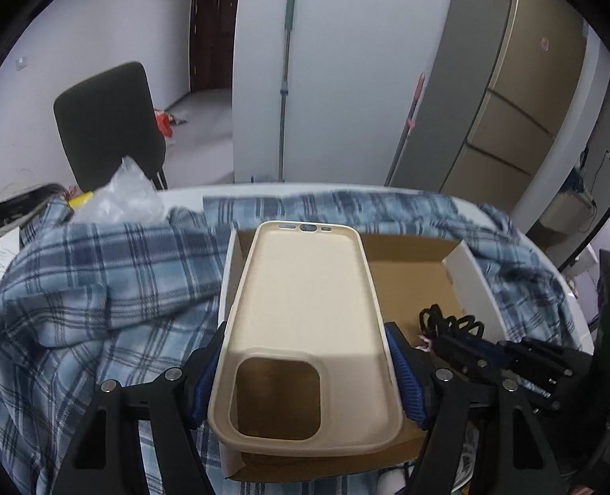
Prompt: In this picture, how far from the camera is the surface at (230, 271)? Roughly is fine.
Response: It's 175 mm away.

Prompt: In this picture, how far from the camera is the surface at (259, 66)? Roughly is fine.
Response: It's 892 mm away.

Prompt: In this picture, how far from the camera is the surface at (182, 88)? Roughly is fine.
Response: It's 2666 mm away.

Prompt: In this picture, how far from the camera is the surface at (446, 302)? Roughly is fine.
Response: It's 225 mm away.

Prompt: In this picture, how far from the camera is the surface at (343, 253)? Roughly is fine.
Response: It's 158 mm away.

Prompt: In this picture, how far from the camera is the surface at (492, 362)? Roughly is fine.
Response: It's 109 mm away.

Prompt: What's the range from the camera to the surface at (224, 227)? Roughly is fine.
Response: Estimated at 240 mm.

